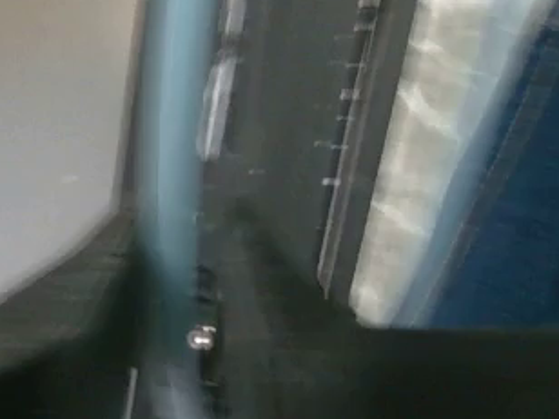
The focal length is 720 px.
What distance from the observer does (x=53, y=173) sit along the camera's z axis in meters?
0.391

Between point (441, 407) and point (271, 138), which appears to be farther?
point (271, 138)

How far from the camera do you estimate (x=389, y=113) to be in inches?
12.70

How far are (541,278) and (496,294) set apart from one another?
0.020 meters

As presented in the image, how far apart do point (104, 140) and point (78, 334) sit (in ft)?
1.018

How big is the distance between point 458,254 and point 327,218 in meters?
0.061

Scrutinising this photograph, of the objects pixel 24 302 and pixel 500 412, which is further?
pixel 24 302

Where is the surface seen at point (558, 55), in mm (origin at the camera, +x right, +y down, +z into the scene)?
(108, -60, 282)

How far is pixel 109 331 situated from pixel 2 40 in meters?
0.351

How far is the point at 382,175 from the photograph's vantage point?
330mm

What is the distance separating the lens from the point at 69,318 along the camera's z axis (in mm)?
83

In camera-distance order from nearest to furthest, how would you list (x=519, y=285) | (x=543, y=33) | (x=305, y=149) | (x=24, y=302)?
(x=24, y=302), (x=543, y=33), (x=519, y=285), (x=305, y=149)

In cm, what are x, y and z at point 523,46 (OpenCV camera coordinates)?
(9.8, -6.6, 29.2)

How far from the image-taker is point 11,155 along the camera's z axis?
15.73 inches

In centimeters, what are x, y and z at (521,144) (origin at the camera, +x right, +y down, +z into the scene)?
(9.8, -2.7, 29.8)

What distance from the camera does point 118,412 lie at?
9.3cm

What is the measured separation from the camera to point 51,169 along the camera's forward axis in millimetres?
391

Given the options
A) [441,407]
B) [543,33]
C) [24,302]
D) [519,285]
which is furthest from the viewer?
[519,285]

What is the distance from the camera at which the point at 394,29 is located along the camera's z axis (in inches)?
12.39

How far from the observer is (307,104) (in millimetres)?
332

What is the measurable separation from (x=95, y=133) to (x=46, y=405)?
1.103 ft

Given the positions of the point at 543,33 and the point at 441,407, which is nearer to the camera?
the point at 441,407

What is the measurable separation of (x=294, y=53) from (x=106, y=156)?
0.119m
